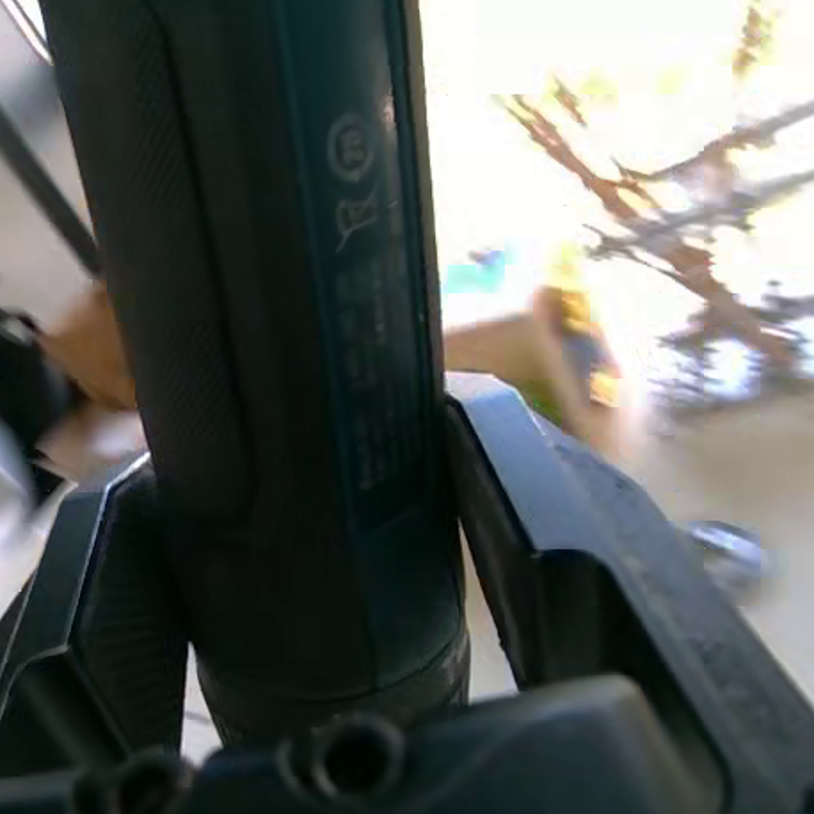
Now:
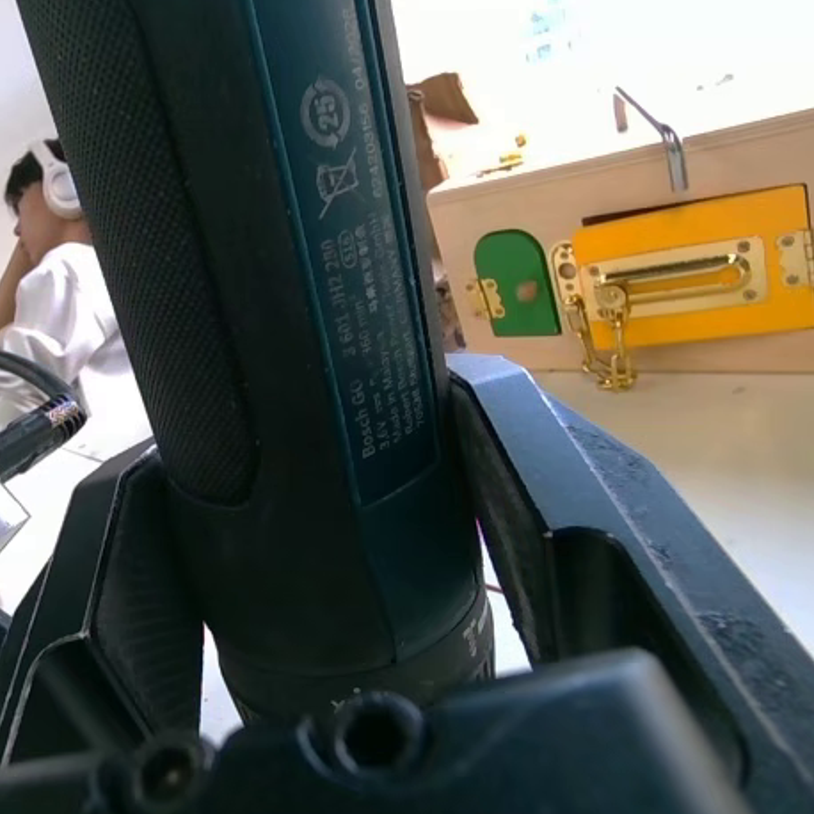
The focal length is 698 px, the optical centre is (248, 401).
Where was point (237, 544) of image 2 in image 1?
on the gripper
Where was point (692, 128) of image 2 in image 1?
hidden
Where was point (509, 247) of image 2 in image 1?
hidden
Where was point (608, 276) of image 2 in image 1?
hidden
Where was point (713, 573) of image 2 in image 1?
on the gripper
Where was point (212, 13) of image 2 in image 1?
on the gripper
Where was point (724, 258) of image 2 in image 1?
hidden
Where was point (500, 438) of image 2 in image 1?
on the gripper
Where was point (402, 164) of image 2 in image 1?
on the gripper
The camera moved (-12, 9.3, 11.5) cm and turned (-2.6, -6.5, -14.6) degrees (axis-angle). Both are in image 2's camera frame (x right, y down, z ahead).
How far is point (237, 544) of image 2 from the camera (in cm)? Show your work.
In image 1: it moves with the camera, so can't triangulate
Estimated depth ≈ 7.3 cm
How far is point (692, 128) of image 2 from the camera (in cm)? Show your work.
In image 1: hidden, so can't triangulate
Estimated depth ≈ 33.9 cm
